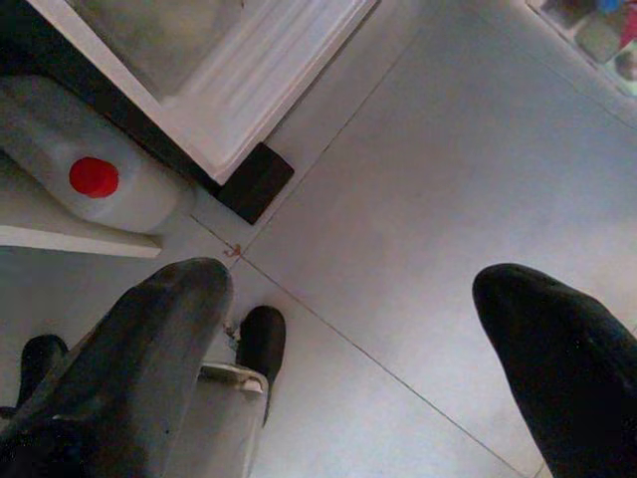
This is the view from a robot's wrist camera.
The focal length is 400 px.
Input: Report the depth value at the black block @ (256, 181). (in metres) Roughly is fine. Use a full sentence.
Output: The distance between the lens and the black block @ (256, 181) is 0.64 m.
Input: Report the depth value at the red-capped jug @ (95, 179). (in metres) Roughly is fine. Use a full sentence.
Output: The distance between the lens and the red-capped jug @ (95, 179) is 0.42 m.
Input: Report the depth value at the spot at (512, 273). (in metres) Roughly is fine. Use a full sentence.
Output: The distance between the lens and the spot at (512, 273) is 0.09 m.
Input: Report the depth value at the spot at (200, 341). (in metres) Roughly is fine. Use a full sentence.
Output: The distance between the lens and the spot at (200, 341) is 0.09 m.
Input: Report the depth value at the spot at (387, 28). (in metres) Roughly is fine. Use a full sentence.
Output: The distance between the lens and the spot at (387, 28) is 0.70 m.
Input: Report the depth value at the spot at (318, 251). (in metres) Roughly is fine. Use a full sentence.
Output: The distance between the lens and the spot at (318, 251) is 0.65 m.
